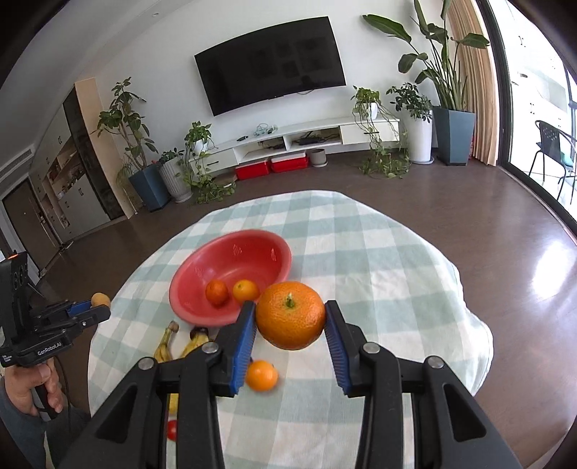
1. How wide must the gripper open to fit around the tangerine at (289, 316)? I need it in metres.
0.036 m.
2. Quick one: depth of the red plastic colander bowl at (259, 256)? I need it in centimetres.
37.5 cm.
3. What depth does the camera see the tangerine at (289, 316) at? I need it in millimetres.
103 mm.
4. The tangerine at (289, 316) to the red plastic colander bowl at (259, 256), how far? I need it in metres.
0.277 m.
